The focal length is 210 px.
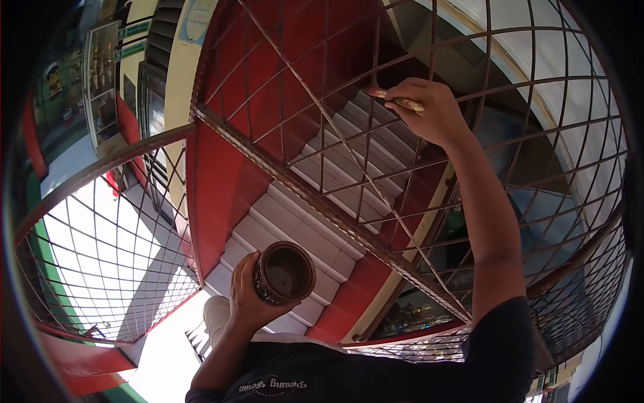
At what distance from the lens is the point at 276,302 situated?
1.028 ft

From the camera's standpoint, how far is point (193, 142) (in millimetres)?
585

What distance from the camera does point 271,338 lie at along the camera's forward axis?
0.489m

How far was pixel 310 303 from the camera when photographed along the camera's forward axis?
86.33 inches

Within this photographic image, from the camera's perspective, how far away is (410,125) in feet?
0.848

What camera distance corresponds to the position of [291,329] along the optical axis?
1.986m

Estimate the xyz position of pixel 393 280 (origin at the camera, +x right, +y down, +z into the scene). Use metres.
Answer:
(0.493, 0.528, 1.327)

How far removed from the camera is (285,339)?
502 millimetres

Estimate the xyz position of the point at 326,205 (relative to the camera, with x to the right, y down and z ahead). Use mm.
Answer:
(10, 0, 555)

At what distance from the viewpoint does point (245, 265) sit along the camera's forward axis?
0.313m

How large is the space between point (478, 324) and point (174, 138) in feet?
2.770

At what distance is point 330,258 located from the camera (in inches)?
94.87

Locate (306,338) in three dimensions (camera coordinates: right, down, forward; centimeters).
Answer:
(-5.1, 39.4, 52.1)
